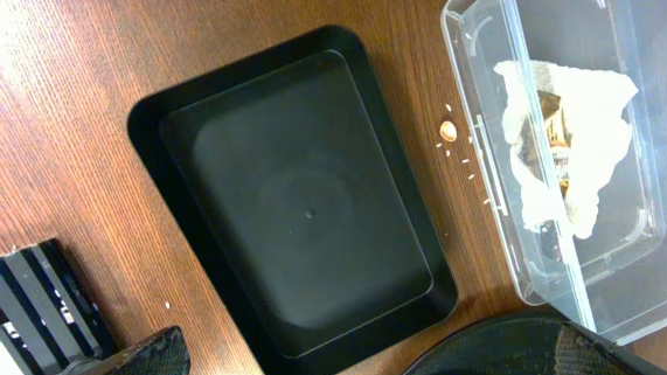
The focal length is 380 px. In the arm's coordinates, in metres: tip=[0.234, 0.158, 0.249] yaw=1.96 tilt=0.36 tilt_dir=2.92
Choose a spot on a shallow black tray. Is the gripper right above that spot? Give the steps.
Shallow black tray: at (265, 140)
Spot straight below the gripper: (312, 203)
Gap right in the picture ≈ -0.040 m
Gap up in the picture ≈ 0.055 m
Picture right, in the arm's axes = (cos(yaw), sin(yaw)) = (cos(1.96), sin(1.96)) = (-0.379, 0.925)
Picture up, in the arm's axes = (-sin(yaw), cos(yaw)) = (-0.925, -0.379)
Move = gap right · picture right + gap up · picture up = -0.040 · (-0.379, 0.925) + 0.055 · (-0.925, -0.379) = (-0.036, -0.058) m
Goal = tip + move = (0.234, 0.158) + (-0.036, -0.058) = (0.198, 0.100) m
Distance to move = √((-0.036)² + (-0.058)²) = 0.068 m
Lined up (within 0.02 m)? 0.068 ≥ 0.02, so no
